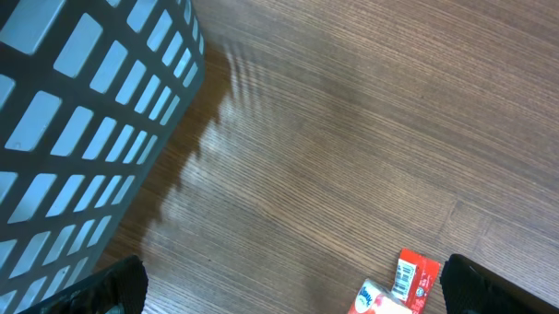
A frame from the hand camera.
- Is the red stick packet at (417, 273) leftward or rightward of the gripper? Tell me briefly.
- I'm going with right.
- depth of the red stick packet at (417, 273)
No need to be exact. Tell me briefly.
- Its depth is about 270 mm.
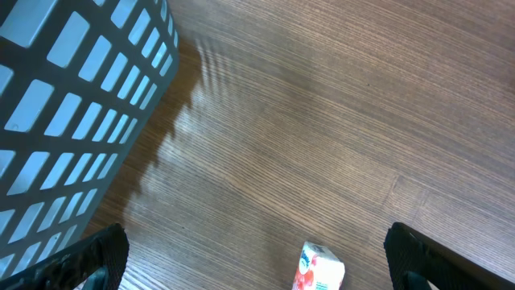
- Is the grey plastic lattice basket at (90, 57) leftward or rightward of the gripper? Tell me briefly.
- I'm going with left.
- depth of the grey plastic lattice basket at (90, 57)
No need to be exact. Tell me briefly.
- Its depth is about 143 mm.
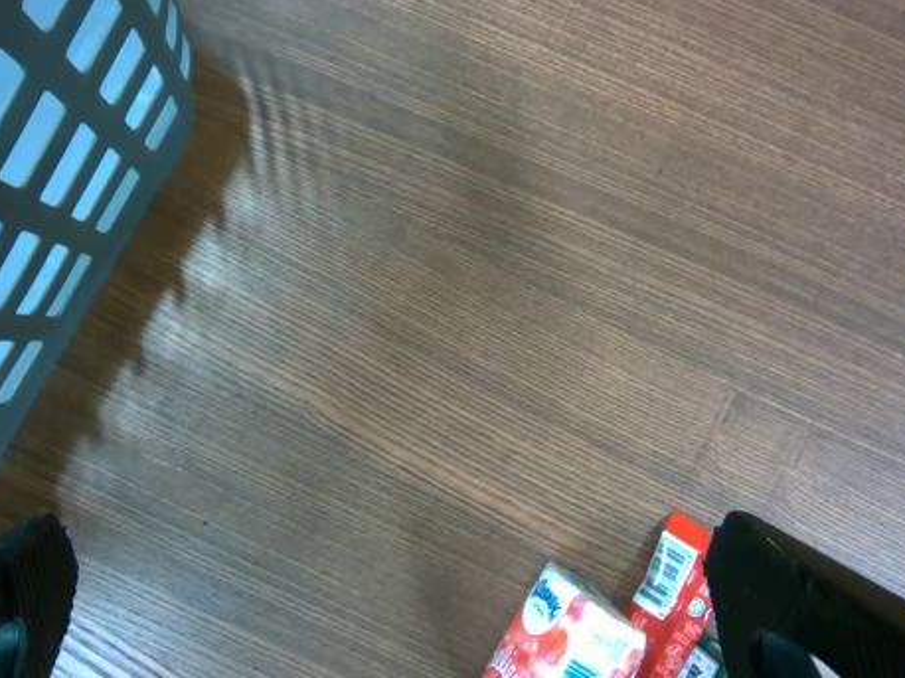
- Is the red stick packet at (672, 609) leftward or rightward of the gripper? Tell me briefly.
- I'm going with right.
- depth of the red stick packet at (672, 609)
No need to be exact. Tell me briefly.
- Its depth is about 263 mm.
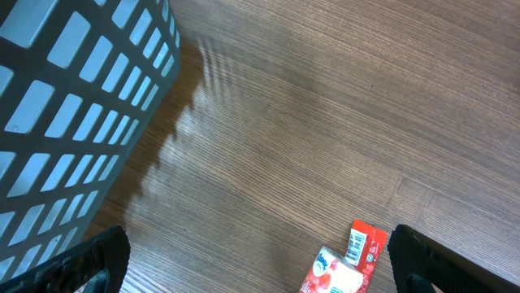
- Is the red stick packet at (367, 241) leftward or rightward of the gripper? Tell me briefly.
- I'm going with right.
- depth of the red stick packet at (367, 241)
No need to be exact. Tell me briefly.
- Its depth is about 270 mm.
